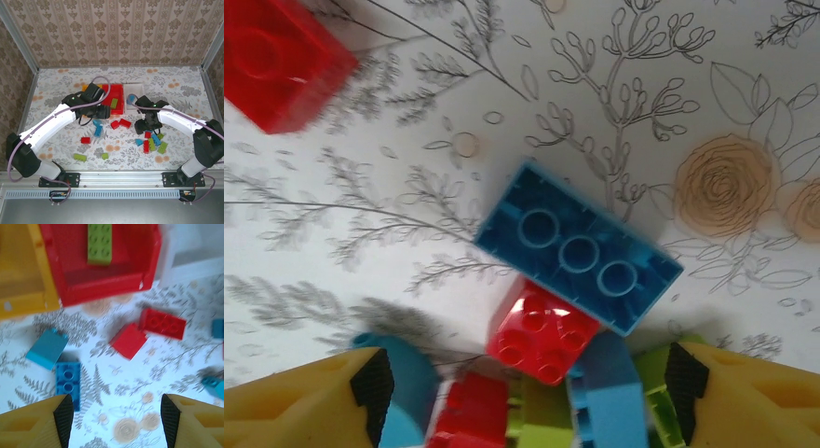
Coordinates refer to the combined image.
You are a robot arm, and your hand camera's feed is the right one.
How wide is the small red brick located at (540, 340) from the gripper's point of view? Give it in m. 0.031 m
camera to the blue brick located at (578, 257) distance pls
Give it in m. 0.122 m
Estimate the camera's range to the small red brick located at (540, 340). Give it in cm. 13.2 cm
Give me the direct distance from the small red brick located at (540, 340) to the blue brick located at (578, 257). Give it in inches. 1.4 in
